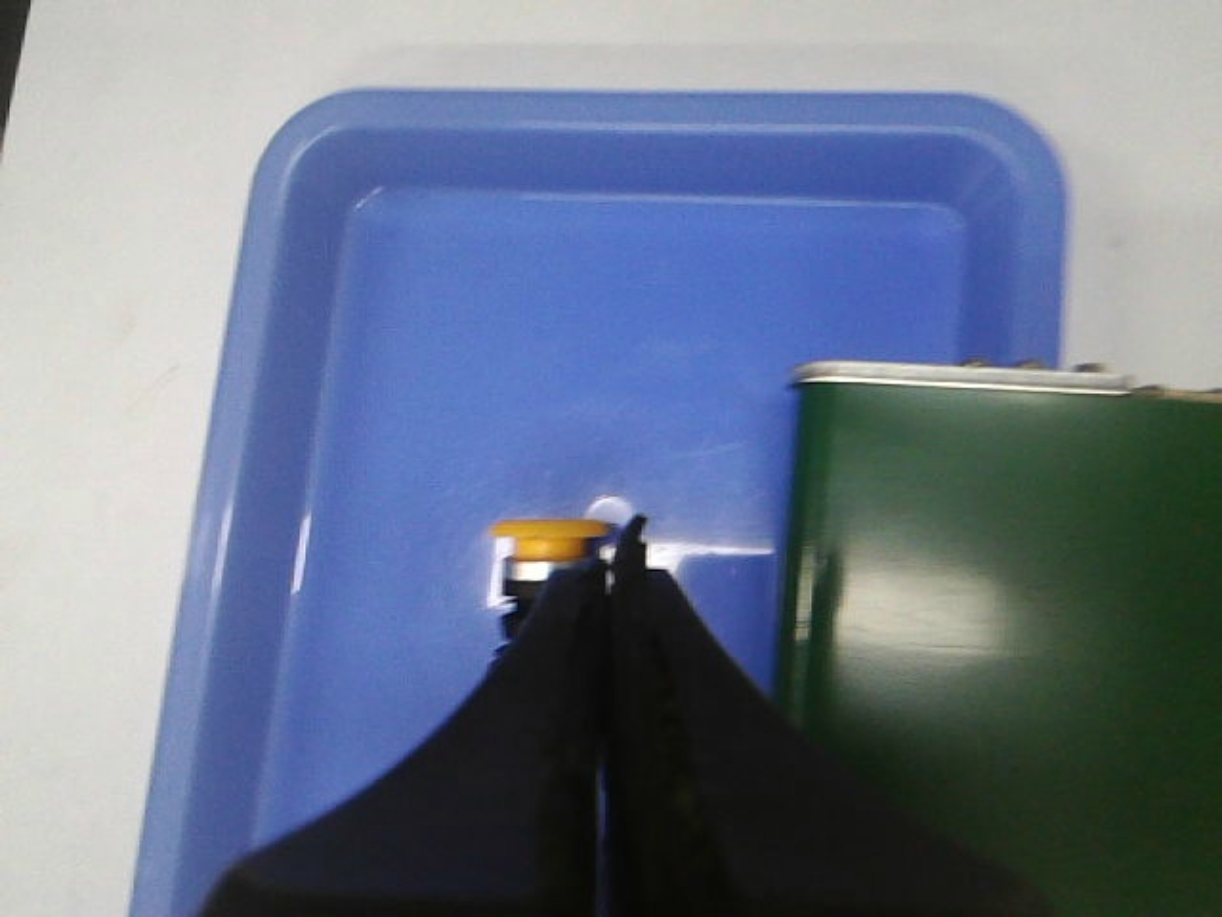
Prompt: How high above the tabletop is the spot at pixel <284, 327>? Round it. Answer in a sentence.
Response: Its height is 0.02 m.

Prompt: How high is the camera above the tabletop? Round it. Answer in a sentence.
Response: The camera is at 0.31 m.

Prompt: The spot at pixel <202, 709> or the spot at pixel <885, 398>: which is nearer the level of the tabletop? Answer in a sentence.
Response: It's the spot at pixel <202, 709>.

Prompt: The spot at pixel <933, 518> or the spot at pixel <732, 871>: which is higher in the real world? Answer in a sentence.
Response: It's the spot at pixel <732, 871>.

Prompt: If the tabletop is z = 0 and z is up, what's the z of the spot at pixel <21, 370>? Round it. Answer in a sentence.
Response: It's 0.00 m up.

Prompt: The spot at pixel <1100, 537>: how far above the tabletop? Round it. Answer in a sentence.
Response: Its height is 0.06 m.

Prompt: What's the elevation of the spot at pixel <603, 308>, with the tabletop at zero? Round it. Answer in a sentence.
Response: It's 0.00 m up.

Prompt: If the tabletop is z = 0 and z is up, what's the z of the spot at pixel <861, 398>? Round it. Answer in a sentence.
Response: Its height is 0.07 m.

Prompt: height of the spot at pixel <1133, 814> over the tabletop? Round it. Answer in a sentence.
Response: Its height is 0.06 m.

